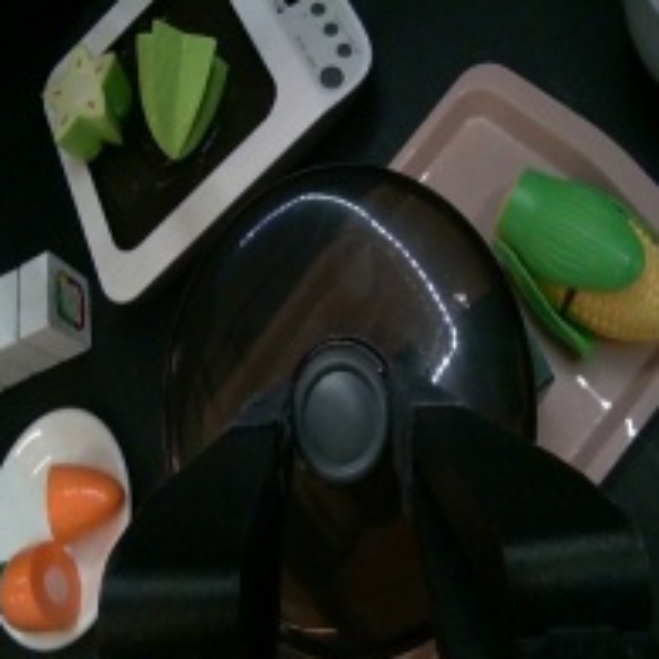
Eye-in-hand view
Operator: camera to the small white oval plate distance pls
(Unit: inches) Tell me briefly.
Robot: The depth is 12.6 in.
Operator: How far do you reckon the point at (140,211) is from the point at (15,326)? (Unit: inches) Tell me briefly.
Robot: My estimate is 3.7 in.
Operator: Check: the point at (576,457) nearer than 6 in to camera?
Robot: no
